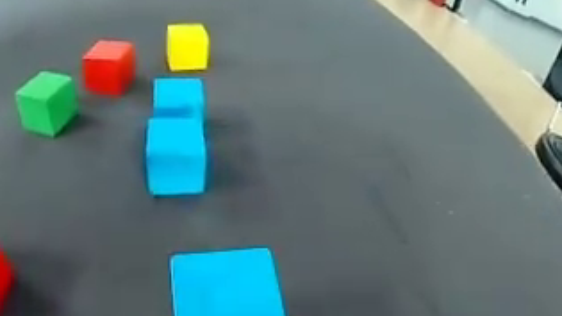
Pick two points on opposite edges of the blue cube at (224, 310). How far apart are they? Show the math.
Real size ≈ 2.8 cm
Edges: (173, 315), (281, 306)
Size in pixels = √((281 − 173)² + (315 − 306)²) = 108 px
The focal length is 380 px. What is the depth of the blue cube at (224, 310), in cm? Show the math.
Distance = focal length × real size / size in pixels = 380 × 2.8 / 108 = 9.9 cm
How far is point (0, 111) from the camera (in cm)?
23.9
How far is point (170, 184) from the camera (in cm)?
19.7
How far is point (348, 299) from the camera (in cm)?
17.0
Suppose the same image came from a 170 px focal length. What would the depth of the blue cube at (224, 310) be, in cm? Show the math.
Distance = focal length × real size / size in pixels = 170 × 2.8 / 108 = 4.4 cm
